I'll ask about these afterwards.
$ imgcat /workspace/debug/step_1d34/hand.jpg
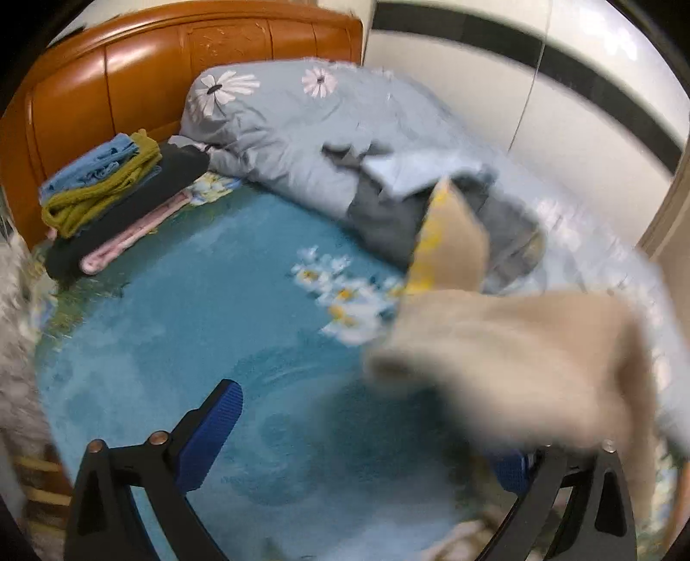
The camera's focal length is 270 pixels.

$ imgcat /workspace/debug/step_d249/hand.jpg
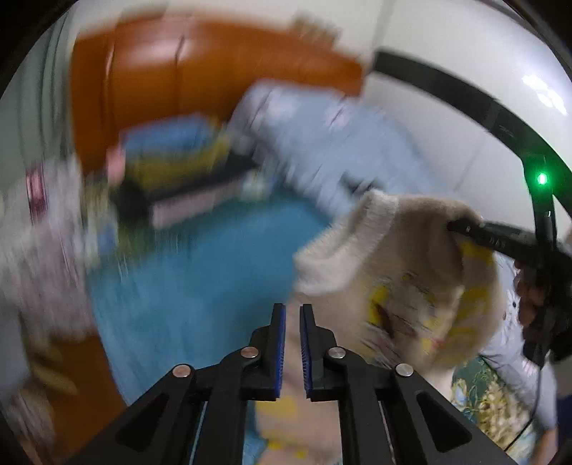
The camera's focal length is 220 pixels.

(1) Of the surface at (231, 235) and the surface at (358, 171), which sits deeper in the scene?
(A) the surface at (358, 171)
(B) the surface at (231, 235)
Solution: A
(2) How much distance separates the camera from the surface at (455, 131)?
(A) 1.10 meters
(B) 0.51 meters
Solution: A
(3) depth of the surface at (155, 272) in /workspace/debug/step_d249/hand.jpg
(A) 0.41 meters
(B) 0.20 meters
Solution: A
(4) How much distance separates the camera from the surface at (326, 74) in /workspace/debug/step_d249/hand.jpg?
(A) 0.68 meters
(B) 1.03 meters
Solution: B
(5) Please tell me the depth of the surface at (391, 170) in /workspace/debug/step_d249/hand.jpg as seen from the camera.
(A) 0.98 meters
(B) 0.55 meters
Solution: A
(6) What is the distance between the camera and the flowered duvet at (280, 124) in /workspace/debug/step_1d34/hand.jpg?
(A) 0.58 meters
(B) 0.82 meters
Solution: A
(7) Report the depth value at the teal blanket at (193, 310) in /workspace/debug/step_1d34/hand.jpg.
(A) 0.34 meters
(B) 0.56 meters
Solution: A
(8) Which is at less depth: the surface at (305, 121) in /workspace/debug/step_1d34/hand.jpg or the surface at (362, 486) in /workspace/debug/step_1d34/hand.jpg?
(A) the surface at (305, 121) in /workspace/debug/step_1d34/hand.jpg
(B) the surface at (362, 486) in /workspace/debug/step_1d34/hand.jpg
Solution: B
